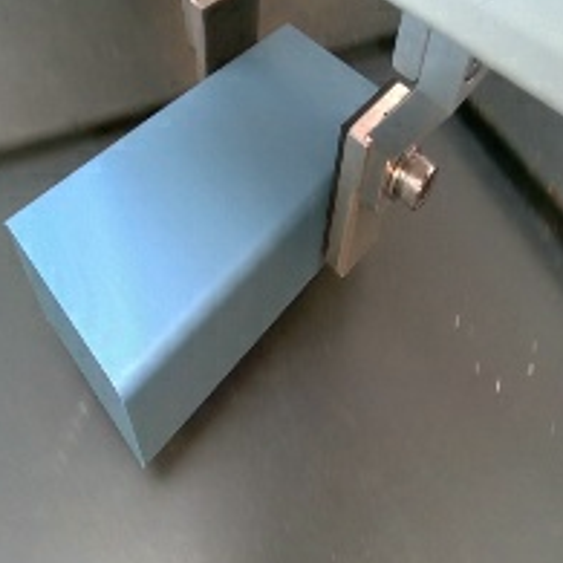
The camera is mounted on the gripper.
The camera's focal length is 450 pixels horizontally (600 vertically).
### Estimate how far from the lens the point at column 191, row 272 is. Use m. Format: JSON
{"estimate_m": 0.106}

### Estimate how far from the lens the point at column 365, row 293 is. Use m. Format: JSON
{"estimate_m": 0.157}

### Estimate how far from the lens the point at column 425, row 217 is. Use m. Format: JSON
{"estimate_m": 0.176}

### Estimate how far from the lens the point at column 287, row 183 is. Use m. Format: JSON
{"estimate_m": 0.122}

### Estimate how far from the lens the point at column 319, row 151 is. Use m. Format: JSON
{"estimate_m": 0.129}

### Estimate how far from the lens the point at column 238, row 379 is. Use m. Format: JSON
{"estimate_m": 0.138}

